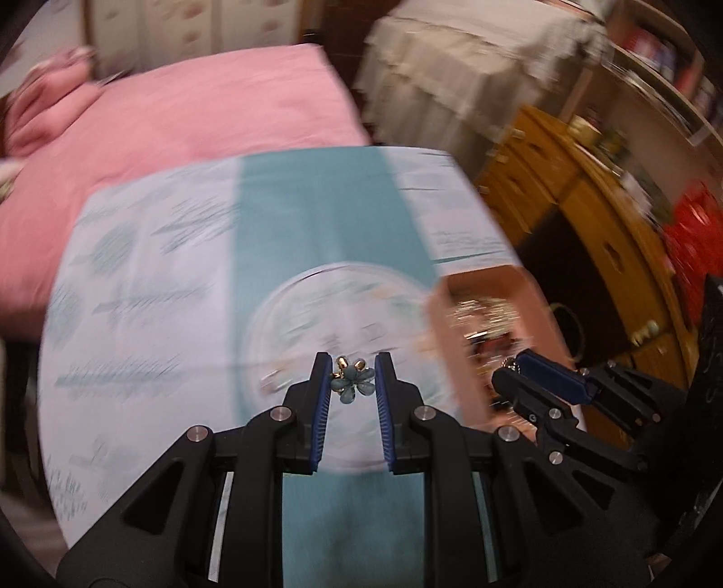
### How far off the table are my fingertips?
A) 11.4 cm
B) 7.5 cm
A

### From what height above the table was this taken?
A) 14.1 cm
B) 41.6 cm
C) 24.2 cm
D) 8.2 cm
C

